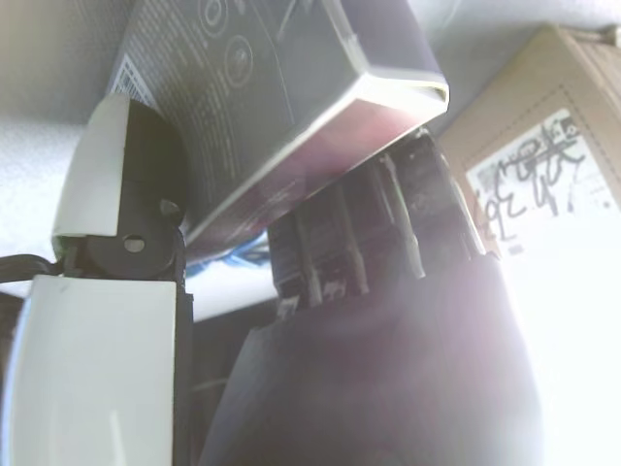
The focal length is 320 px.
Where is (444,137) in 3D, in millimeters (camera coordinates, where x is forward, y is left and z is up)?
(258, -91, 89)

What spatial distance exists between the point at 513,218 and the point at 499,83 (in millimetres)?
91

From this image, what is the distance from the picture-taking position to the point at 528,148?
208mm

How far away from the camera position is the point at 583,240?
193 millimetres

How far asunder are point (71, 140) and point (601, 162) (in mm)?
268

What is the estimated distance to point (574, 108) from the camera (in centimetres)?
18.1

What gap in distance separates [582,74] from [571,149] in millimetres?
41

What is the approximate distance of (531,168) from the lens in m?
0.210

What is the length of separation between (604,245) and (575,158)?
5.3cm

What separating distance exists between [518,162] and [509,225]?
0.146ft

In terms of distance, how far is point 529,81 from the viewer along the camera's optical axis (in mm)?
194

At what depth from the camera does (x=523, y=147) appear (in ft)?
0.690

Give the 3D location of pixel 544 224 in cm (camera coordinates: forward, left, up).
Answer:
(21.1, -14.1, 1.5)

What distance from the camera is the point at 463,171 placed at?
9.99 inches

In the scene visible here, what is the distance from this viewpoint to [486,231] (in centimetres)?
24.7

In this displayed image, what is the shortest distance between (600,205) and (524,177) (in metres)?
0.047

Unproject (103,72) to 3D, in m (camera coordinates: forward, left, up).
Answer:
(0.113, 0.082, 0.063)

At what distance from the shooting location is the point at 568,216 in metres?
0.198
